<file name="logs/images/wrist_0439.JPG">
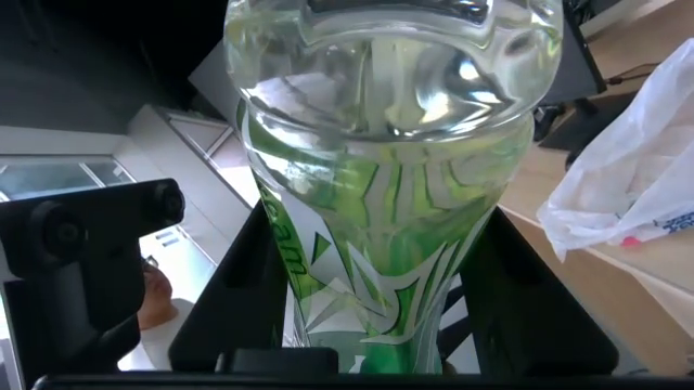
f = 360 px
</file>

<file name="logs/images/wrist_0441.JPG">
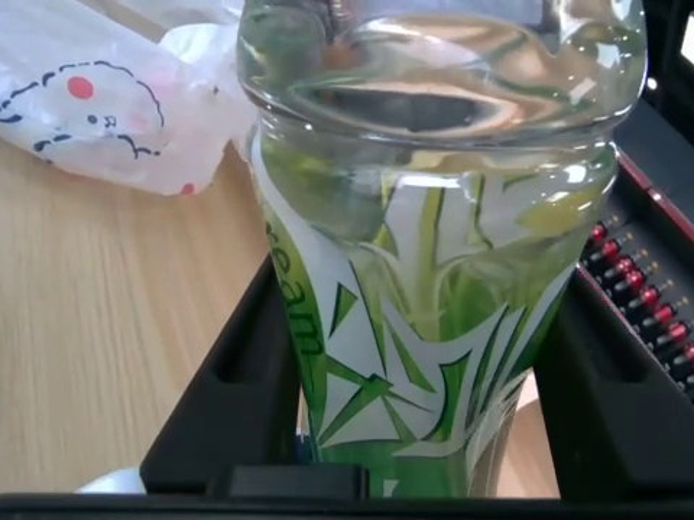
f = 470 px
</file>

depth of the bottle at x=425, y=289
Approximately 7.2 cm
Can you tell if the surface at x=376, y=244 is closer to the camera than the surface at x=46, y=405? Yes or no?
Yes
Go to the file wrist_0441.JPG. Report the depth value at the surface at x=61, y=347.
Approximately 22.1 cm
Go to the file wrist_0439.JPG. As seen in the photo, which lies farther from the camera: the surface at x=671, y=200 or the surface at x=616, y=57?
The surface at x=616, y=57
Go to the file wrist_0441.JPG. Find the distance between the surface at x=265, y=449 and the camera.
Approximately 7.0 cm
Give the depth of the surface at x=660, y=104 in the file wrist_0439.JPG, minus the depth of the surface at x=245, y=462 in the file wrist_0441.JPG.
47.3 cm
